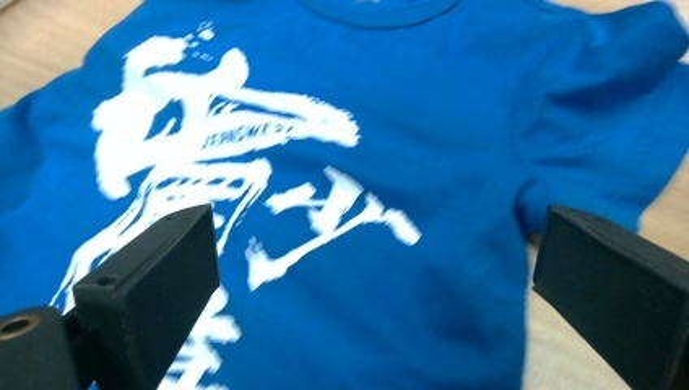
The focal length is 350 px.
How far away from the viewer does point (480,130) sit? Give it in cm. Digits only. 17.1
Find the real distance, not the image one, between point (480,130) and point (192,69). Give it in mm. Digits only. 169
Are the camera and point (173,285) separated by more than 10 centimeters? no
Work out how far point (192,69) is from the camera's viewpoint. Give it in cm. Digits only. 21.2
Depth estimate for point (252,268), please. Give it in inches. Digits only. 6.0
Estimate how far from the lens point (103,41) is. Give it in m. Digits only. 0.225
